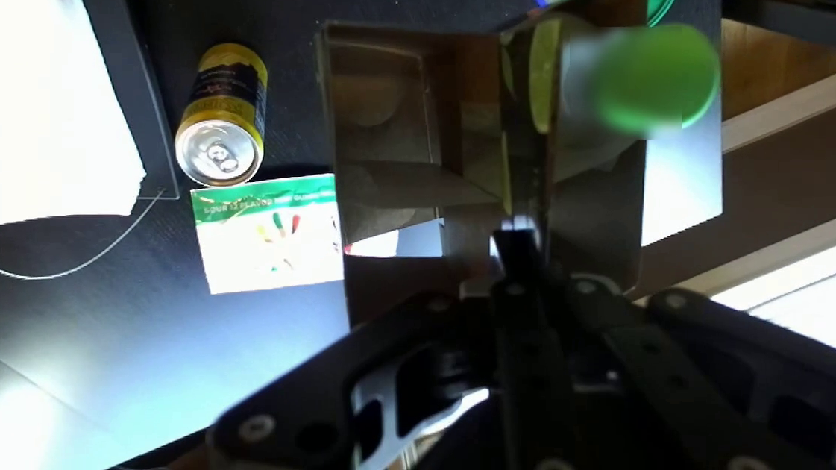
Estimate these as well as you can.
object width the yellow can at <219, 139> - 55 mm
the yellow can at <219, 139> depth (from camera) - 371 mm
